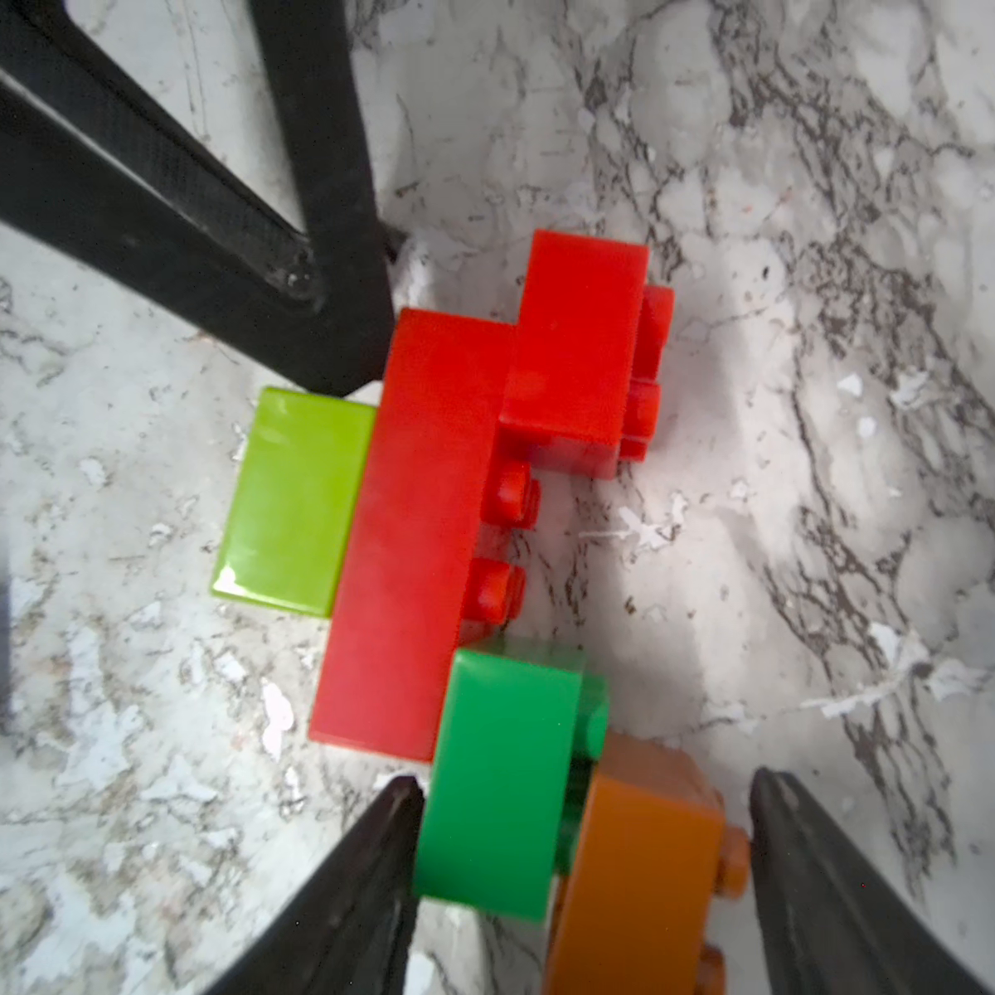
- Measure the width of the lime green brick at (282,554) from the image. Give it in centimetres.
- 1.9 centimeters
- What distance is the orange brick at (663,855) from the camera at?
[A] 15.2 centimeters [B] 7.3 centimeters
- B
